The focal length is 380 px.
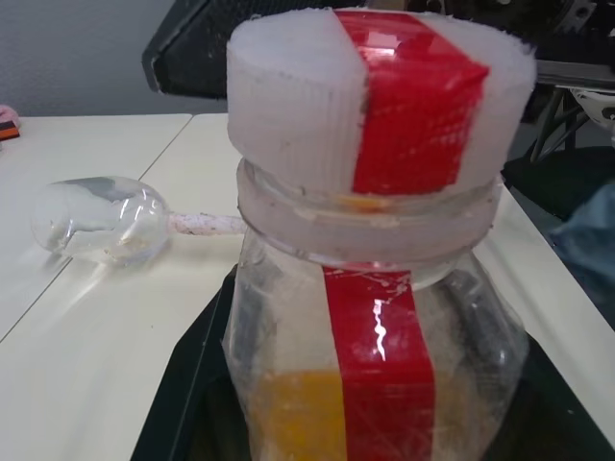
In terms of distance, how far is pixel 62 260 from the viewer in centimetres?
31.6

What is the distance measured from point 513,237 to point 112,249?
32.3 cm

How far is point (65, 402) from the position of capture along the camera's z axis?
0.213 m

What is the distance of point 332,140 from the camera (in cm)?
6.3

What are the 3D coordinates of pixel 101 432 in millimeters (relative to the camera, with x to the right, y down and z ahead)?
(-111, 107, 199)

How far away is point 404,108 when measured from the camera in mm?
60

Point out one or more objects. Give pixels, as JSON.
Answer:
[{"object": "wine glass", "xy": [101, 218]}]

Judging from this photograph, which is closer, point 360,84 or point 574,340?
point 360,84

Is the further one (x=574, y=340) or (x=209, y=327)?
(x=574, y=340)

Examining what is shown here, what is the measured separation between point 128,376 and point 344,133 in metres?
0.225

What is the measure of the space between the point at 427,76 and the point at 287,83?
0.87 inches

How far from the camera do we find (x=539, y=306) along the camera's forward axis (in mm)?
258

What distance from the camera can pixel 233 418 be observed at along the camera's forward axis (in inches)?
2.43

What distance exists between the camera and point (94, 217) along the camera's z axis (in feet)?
0.913

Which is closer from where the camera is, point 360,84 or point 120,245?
point 360,84

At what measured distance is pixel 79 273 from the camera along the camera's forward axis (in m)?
0.302

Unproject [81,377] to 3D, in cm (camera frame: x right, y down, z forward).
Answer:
(-13.8, 8.9, 22.6)

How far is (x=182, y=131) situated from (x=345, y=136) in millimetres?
540
